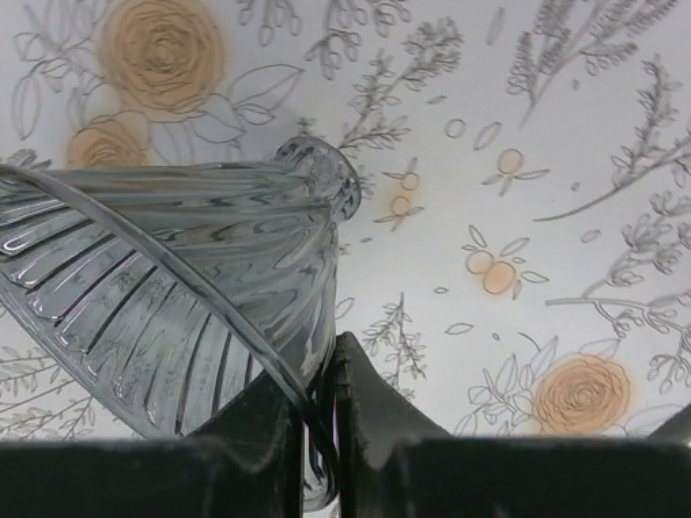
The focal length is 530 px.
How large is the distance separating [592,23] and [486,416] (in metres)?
0.147

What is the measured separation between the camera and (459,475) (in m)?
0.033

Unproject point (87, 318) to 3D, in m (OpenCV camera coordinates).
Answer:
(-0.075, 0.017, 0.151)

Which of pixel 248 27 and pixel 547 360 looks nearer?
pixel 248 27

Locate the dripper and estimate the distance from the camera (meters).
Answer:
(154, 291), 0.154 meters

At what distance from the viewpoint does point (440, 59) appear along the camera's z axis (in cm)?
17.6

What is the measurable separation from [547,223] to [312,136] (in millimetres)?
89

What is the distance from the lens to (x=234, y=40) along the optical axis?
0.561 ft

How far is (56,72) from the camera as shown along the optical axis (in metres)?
0.171

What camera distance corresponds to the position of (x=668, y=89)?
18.2cm

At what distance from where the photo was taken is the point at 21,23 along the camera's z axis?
16.7 cm

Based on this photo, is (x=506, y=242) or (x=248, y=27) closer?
(x=248, y=27)

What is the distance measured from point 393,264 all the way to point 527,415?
0.283 feet

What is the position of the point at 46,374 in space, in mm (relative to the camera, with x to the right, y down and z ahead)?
(-117, 45, 202)

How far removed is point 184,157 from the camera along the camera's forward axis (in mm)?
181

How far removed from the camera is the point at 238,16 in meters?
0.169

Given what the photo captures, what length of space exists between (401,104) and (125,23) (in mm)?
92

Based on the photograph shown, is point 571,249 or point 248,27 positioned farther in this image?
point 571,249
